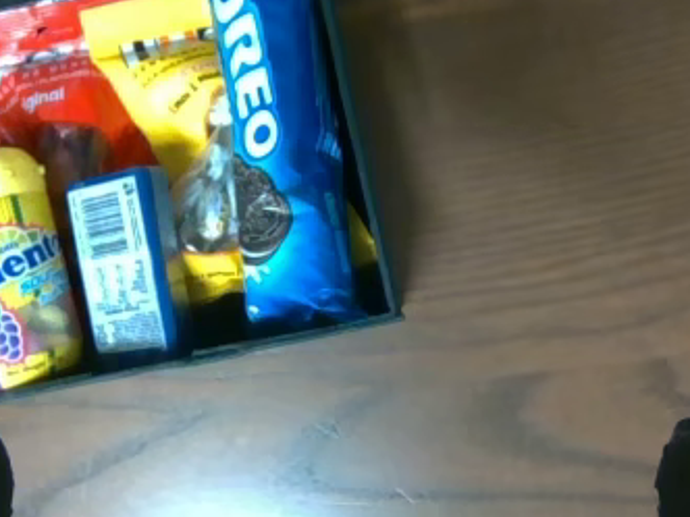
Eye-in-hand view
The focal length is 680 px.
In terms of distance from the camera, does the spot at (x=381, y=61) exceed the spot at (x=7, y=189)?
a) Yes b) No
a
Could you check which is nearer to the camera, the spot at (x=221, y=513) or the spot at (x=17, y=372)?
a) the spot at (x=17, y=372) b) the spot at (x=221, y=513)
a
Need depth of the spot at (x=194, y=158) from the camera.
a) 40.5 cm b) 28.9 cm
b
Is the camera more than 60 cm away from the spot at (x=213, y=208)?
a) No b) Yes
a
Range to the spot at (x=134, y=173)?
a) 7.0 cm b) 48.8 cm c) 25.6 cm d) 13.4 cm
c
